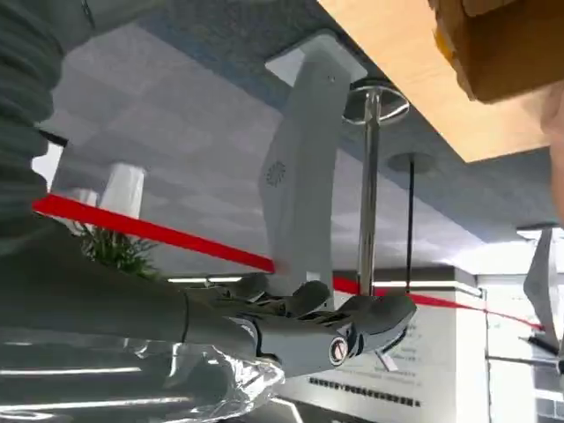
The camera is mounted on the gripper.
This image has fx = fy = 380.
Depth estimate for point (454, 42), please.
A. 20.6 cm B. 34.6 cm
A.
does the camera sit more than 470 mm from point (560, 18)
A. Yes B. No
B.
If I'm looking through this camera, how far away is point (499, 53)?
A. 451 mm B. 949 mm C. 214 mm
C.
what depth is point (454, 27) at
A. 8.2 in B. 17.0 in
A.
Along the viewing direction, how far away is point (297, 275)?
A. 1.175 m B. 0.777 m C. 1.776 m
A.
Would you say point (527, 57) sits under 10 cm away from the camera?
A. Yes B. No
B.
